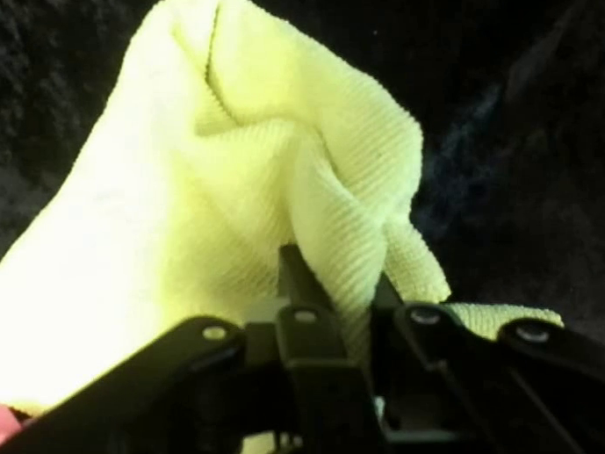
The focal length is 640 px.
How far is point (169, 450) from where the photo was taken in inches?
4.46

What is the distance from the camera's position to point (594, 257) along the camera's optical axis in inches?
10.58

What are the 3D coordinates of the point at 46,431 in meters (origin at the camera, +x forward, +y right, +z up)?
(0.091, -0.037, -0.030)

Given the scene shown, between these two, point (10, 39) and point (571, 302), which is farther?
point (571, 302)

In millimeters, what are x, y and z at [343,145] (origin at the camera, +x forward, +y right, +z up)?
(159, 10, 20)

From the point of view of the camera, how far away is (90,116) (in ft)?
0.816

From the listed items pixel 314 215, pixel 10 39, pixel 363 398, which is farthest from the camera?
pixel 10 39

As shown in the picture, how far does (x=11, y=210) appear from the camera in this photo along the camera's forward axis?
0.252 metres

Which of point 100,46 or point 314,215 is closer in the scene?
point 314,215

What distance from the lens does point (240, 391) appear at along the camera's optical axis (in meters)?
0.120

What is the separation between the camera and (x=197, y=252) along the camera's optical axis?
177 millimetres

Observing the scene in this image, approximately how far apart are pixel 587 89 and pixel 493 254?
0.071m

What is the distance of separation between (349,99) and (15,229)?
16.1 centimetres

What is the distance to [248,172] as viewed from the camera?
17.1 centimetres

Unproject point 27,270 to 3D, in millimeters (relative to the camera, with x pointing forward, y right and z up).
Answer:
(179, -80, -13)

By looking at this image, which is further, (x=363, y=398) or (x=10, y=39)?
(x=10, y=39)

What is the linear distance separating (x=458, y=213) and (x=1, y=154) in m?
0.185

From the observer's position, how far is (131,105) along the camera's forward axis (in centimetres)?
17.6

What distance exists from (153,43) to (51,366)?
9.7 centimetres

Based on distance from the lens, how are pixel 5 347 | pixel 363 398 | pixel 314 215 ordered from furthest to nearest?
1. pixel 5 347
2. pixel 314 215
3. pixel 363 398

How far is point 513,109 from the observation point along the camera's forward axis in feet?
0.849

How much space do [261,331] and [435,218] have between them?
0.147 m

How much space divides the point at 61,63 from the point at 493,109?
0.170 meters
